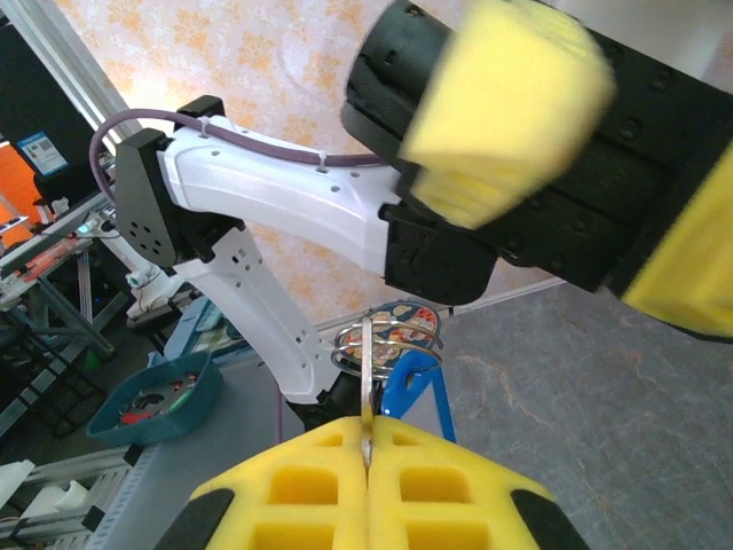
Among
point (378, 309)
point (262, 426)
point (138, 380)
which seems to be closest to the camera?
point (262, 426)

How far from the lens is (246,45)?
2.018ft

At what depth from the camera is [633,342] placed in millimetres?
528

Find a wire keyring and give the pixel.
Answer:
(387, 339)

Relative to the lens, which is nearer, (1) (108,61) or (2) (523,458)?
(2) (523,458)

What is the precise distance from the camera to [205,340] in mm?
995

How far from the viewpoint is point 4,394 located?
9.170 ft

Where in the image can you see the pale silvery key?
(367, 395)

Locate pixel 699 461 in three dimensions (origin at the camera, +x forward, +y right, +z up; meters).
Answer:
(0.398, 0.294, -0.170)

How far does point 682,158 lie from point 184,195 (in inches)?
12.36

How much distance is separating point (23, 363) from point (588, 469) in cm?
354.9

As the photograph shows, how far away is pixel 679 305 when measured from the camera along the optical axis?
0.345 ft

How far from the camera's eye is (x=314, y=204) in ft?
0.965

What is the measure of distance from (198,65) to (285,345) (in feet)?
1.461

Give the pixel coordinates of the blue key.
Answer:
[415, 390]

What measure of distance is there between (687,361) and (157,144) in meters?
0.554

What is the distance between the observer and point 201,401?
0.775 meters

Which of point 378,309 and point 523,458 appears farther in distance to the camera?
point 378,309

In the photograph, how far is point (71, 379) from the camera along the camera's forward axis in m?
3.030

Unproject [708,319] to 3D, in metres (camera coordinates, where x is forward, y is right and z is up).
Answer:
(0.100, 0.076, -0.011)
